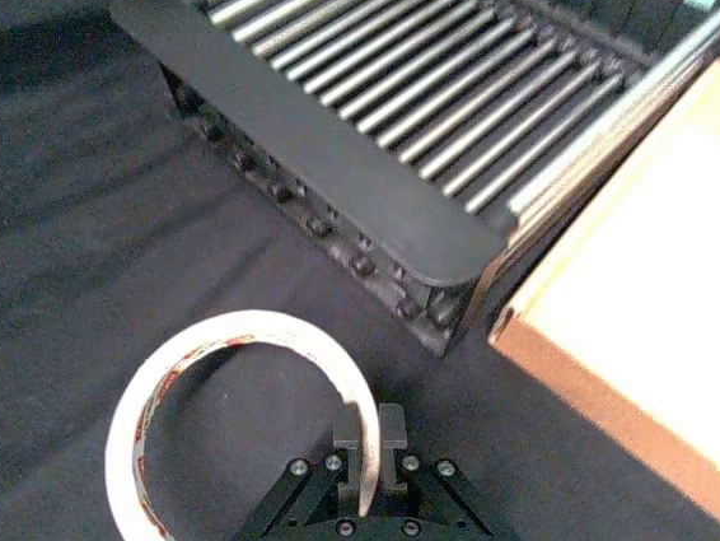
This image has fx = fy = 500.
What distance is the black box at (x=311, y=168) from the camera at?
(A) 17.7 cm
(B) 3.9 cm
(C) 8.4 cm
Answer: (A) 17.7 cm
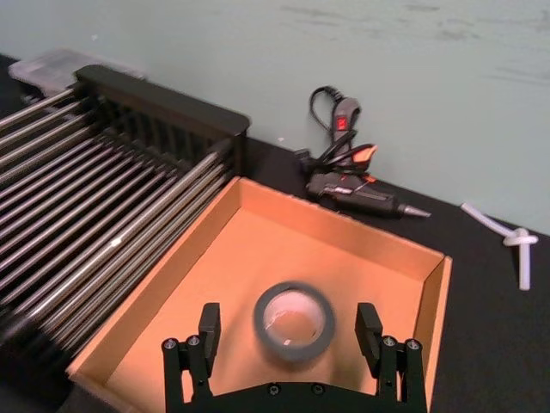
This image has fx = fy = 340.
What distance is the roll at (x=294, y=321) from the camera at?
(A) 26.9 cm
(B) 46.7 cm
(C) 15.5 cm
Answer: (A) 26.9 cm
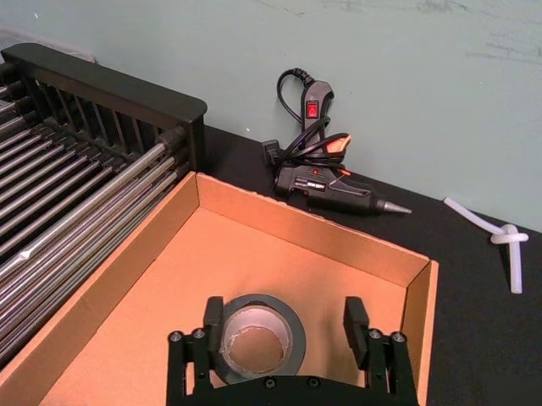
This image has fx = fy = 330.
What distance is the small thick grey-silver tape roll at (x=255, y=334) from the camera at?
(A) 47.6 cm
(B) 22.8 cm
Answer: (B) 22.8 cm
